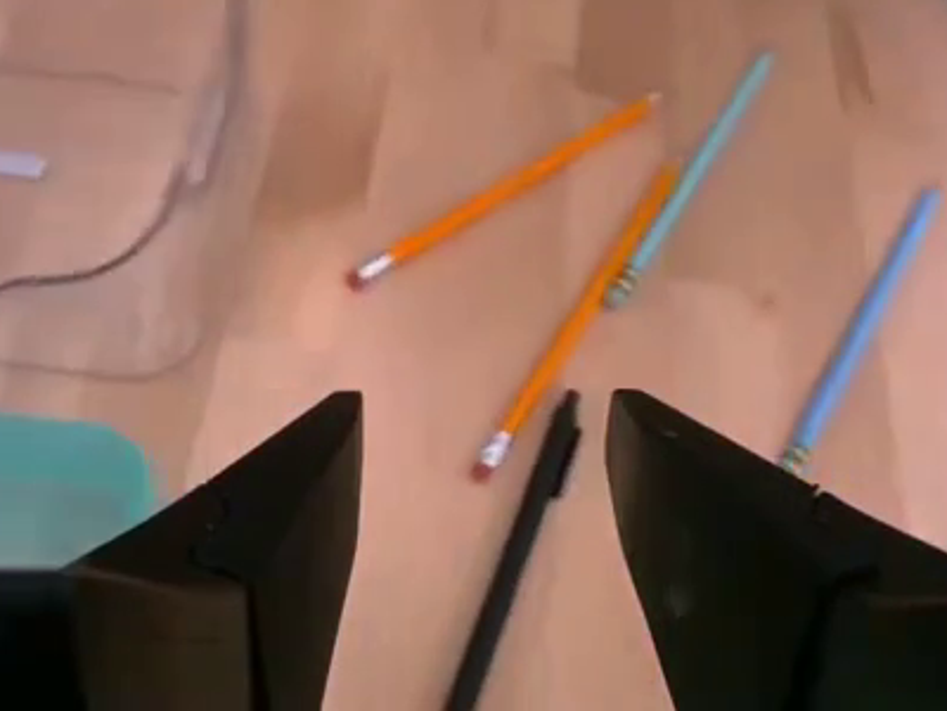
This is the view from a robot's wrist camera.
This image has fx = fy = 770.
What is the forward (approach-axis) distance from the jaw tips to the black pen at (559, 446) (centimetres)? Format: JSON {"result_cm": 16.3}
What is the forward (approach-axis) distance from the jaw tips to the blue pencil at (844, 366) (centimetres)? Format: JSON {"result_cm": 19.8}
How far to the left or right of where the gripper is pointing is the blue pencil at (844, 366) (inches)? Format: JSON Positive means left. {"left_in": -6.6}
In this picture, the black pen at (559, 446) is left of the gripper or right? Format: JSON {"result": "right"}
